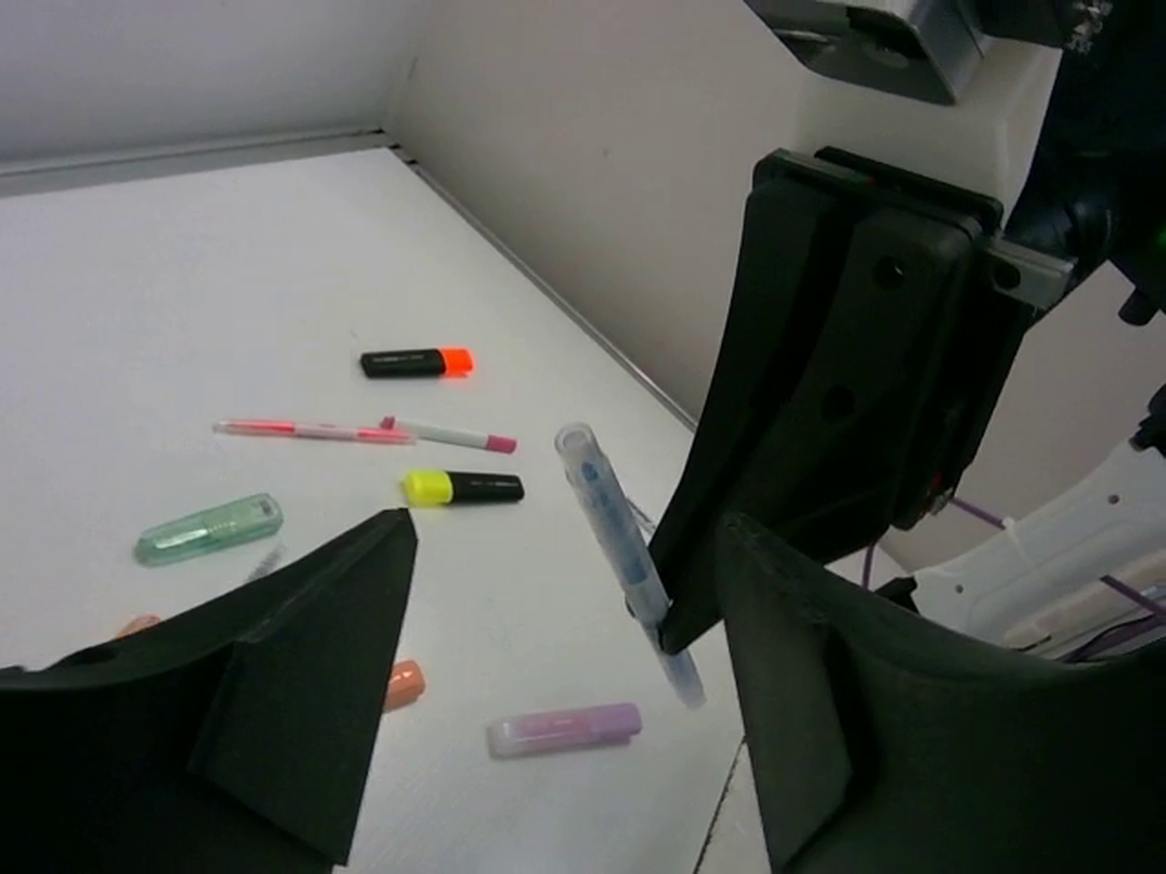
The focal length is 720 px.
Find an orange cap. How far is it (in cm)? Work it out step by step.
Position in the image: (407, 681)
Edges: (402, 706), (413, 662)
Size in the image = √((413 - 402)² + (706 - 662)²) = 45 px
Actual size ≈ 2.7 cm
Distance = focal length × actual size / size in the image = 720 × 2.7 / 45 = 43.2 cm
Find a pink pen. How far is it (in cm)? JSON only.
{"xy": [609, 723], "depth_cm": 51.3}
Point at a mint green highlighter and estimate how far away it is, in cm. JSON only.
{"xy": [245, 519], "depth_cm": 45.7}
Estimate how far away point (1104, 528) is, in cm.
45.5
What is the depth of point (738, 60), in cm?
73.9
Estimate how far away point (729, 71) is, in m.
0.747
